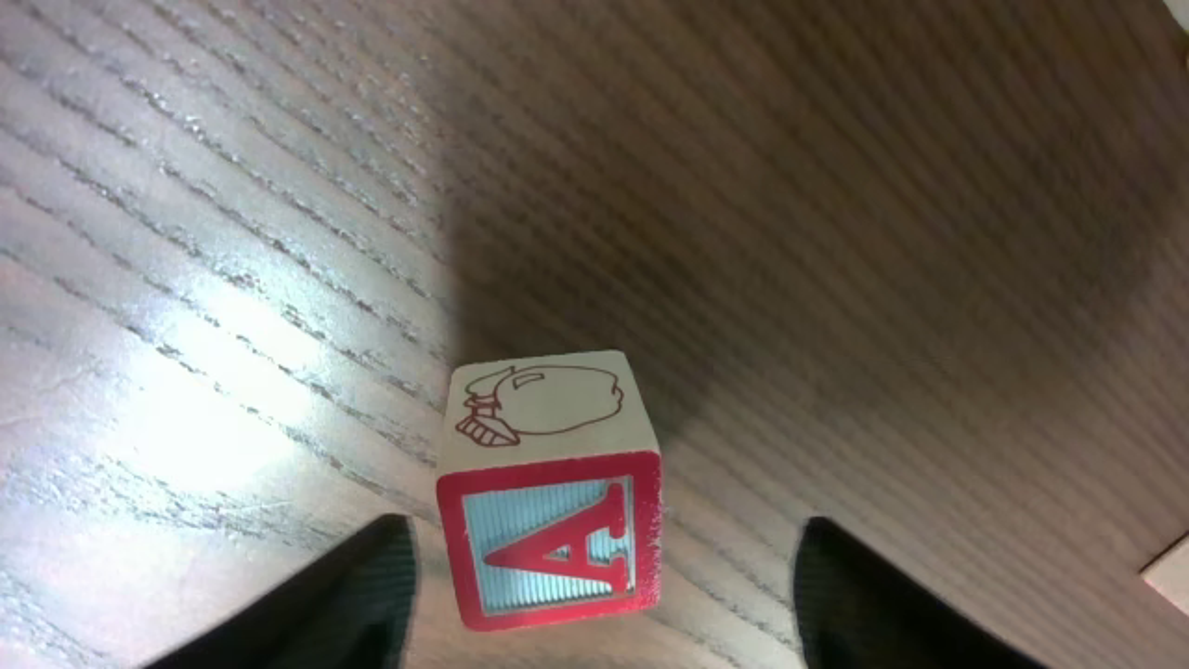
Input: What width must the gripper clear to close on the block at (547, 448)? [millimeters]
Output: Just about 29mm.
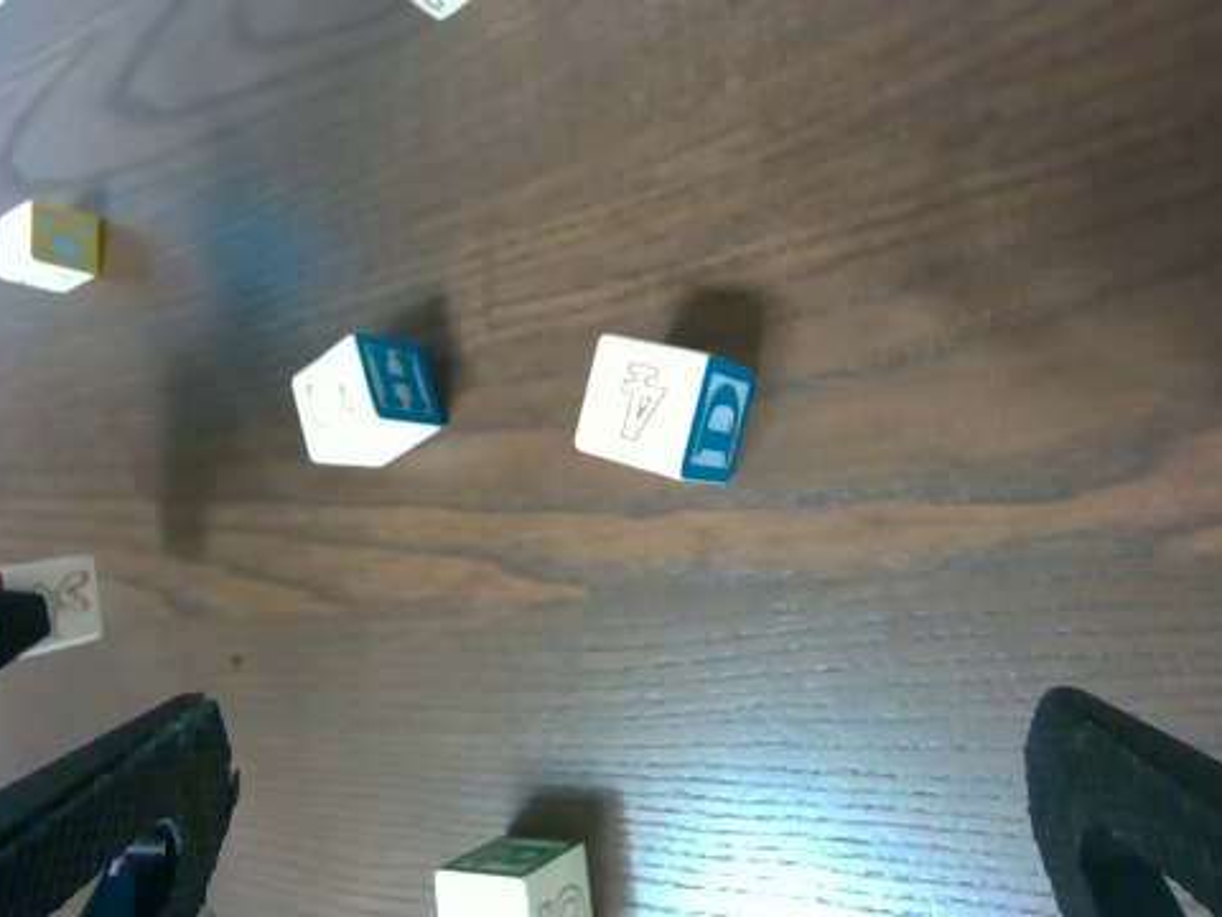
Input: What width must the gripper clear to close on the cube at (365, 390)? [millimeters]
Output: Just about 42mm.
